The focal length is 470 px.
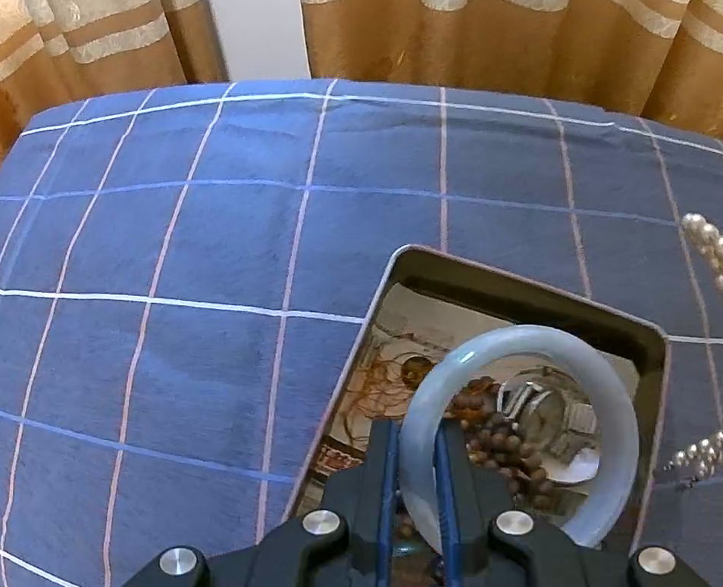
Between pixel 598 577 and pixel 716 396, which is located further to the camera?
pixel 716 396

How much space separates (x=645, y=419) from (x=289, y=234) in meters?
0.231

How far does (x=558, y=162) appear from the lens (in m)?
0.306

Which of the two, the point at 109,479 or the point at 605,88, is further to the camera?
the point at 605,88

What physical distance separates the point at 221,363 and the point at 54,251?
180mm

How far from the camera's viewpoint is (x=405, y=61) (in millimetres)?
687

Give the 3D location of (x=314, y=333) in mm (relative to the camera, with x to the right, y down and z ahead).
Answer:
(-26, 22, 258)

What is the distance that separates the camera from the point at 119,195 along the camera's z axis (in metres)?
0.318

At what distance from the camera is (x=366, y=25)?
61.7cm

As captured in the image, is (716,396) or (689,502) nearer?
(689,502)

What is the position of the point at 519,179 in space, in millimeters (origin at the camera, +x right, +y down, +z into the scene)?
(107, -80, 301)

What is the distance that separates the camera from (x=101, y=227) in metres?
0.305

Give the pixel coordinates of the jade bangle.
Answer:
(524, 434)

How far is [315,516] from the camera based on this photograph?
8.0cm

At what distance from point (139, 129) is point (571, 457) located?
1.316ft

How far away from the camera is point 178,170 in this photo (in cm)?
32.3

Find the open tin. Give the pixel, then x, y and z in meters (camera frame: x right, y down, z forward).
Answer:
(649, 448), at (0.132, 0.072, 0.177)

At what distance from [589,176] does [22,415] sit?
0.427m

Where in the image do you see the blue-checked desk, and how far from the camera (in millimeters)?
[179,358], 254 millimeters

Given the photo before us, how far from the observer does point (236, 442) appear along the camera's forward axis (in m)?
0.231
